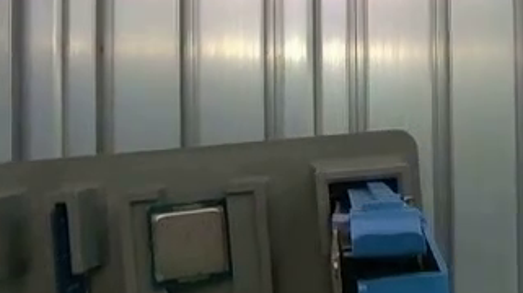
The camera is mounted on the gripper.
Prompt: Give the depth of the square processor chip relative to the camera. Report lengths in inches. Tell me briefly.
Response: The z-distance from the camera to the square processor chip is 11.3 inches.

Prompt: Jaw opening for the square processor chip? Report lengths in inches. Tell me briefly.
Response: The square processor chip is roughly 1.2 inches across.

